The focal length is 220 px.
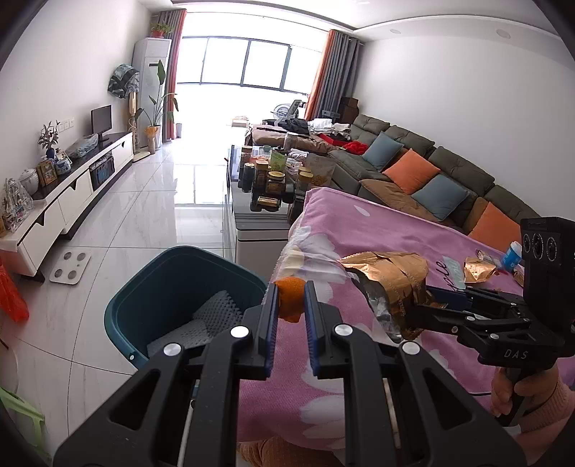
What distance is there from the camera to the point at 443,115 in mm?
1671

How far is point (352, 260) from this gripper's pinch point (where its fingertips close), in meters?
0.07

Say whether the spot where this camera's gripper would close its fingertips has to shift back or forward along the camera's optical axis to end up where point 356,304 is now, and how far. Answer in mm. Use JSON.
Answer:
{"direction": "forward", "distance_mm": 98}

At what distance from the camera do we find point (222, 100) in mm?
3969

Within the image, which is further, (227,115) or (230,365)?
(227,115)

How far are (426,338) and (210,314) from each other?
0.32 metres

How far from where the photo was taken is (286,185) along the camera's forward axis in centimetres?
110.5

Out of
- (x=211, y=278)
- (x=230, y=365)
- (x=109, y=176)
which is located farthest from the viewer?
(x=109, y=176)

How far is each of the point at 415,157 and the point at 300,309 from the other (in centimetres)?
209.1

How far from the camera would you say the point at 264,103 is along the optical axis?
4.29 metres

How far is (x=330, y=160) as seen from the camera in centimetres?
113.6

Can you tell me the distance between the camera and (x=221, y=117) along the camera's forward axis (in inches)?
163.52

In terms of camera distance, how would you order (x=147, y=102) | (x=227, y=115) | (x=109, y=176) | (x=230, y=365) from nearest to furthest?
(x=230, y=365) → (x=109, y=176) → (x=147, y=102) → (x=227, y=115)

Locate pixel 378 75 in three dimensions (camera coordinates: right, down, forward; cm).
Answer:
(135.8, -241.1, 256.8)

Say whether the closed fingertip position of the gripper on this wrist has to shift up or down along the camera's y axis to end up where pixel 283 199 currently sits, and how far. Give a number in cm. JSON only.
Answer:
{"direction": "up", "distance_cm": 19.6}

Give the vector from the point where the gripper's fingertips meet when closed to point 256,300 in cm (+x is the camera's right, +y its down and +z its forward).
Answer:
(-4.8, 6.4, 17.7)

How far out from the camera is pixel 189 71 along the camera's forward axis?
11.191ft

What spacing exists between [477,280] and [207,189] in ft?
6.72

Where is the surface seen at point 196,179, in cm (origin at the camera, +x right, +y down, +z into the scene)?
(-94.8, -53.2, 205.5)

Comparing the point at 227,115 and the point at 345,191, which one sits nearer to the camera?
the point at 345,191

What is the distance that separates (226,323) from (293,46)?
5314 millimetres

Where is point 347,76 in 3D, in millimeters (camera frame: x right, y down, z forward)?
(991, -2686, 3032)

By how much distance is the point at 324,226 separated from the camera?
1.103ft

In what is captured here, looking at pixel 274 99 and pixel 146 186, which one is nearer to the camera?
pixel 146 186

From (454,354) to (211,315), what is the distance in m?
0.36

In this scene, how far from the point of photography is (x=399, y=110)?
2.29 meters

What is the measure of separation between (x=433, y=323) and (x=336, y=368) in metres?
0.11
